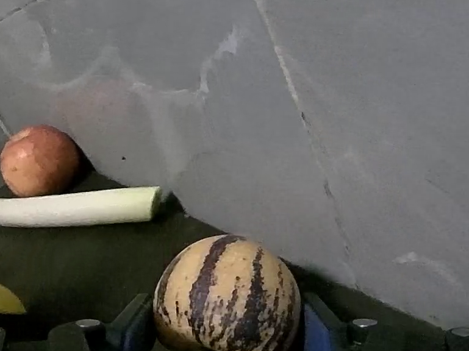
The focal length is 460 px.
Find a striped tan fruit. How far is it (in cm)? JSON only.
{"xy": [226, 298], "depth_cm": 12.0}
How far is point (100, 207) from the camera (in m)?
0.263
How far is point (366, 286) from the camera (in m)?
0.173
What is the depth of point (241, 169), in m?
0.183
